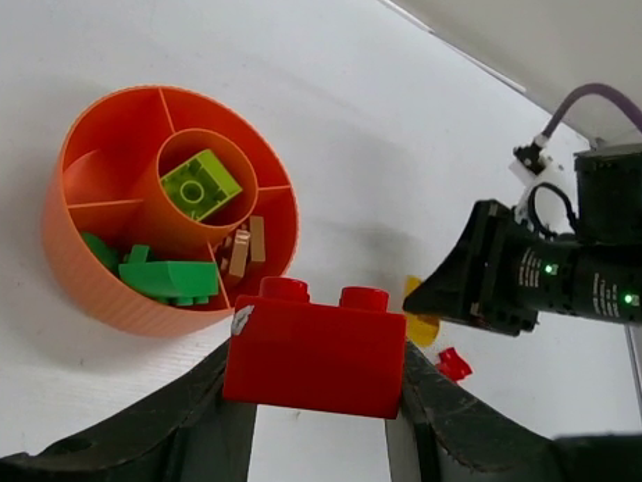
the point at [47, 107] distance from lens - 0.400 meters
estimated 3D distance, the point at [562, 229] to the point at [500, 279] - 0.068 meters
depth of the point at [267, 185] - 0.386 meters
